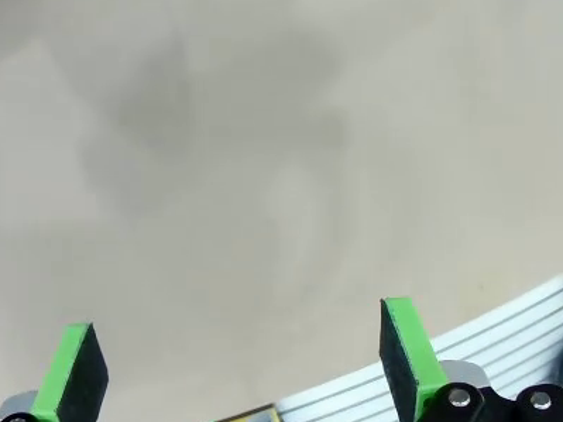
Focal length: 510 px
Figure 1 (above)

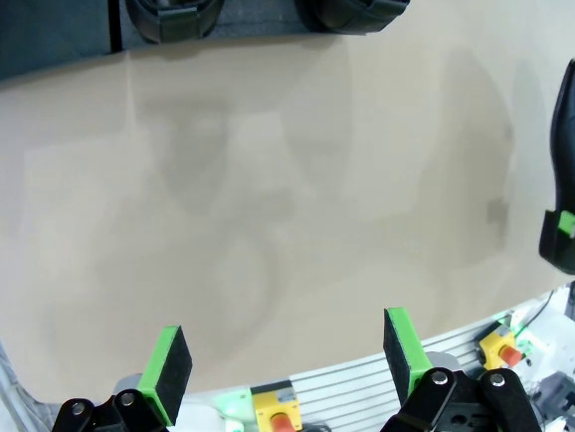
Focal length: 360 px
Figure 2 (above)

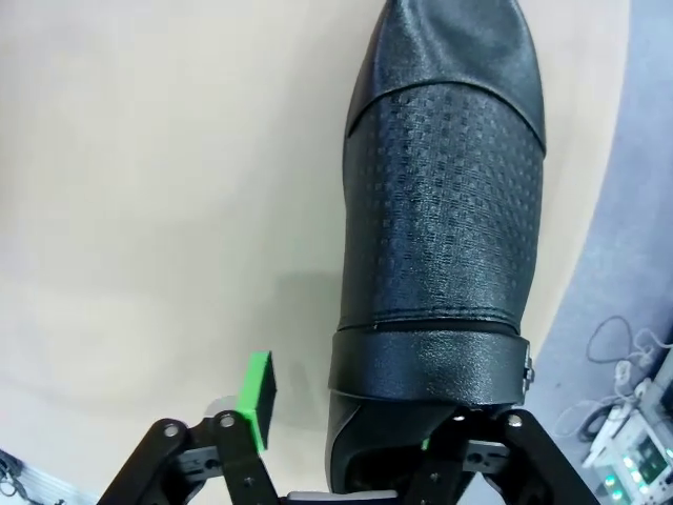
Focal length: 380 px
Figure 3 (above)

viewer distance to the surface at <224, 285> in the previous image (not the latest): 38.5 centimeters.
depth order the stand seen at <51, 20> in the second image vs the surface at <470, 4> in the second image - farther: The surface at <470, 4> in the second image.
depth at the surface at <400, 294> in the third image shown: 11.8 centimeters.
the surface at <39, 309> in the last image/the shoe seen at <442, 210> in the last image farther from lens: The surface at <39, 309> in the last image.
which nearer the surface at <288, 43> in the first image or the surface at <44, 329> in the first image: The surface at <288, 43> in the first image.
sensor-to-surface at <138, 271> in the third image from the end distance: 33.6 centimeters.
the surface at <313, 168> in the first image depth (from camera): 32.8 centimeters.
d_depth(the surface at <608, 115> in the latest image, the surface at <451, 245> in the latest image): 3.7 centimeters.
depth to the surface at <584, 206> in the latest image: 17.3 centimeters.
